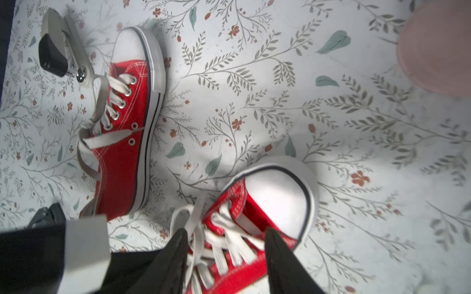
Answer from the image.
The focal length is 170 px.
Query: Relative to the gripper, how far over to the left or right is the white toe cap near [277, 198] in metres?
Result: right 0.040
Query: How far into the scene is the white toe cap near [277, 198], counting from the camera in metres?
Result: 0.138
